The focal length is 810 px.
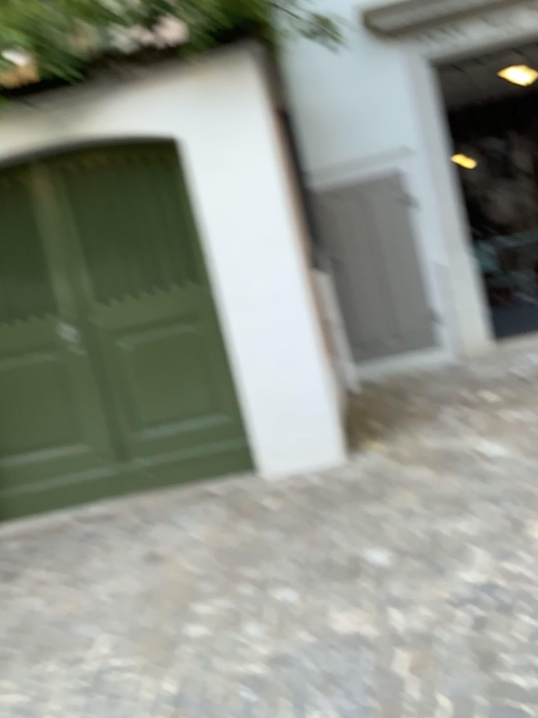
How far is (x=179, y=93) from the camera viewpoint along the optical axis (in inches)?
155

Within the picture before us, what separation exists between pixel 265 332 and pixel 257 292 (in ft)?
0.68

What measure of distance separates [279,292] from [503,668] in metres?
2.28

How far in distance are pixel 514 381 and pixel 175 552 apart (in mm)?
2112

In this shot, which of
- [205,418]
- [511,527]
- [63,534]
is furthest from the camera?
[205,418]

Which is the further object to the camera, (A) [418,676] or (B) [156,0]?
(B) [156,0]

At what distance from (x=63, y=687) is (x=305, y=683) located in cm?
82

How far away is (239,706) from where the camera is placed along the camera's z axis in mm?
2256

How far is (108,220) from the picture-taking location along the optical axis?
4.24 metres

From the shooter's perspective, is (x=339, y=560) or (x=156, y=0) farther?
(x=156, y=0)

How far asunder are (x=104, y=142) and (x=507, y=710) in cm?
320

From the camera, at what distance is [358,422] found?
14.5ft

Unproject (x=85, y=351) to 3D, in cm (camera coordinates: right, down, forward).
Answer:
(-99, -4, 434)

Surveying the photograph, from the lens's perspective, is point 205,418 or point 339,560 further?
point 205,418

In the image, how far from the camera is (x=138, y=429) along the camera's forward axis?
14.3ft

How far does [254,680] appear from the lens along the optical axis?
235 centimetres

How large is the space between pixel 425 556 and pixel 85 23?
9.33ft

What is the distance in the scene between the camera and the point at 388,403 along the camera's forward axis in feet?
15.1

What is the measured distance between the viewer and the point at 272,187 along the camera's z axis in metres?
3.96

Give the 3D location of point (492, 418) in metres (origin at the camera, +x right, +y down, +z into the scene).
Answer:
(1.08, 0.29, 3.90)

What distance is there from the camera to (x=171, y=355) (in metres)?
4.31

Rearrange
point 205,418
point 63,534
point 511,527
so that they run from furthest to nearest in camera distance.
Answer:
1. point 205,418
2. point 63,534
3. point 511,527

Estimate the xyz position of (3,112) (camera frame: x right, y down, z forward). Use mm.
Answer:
(-1313, -1220, 3975)
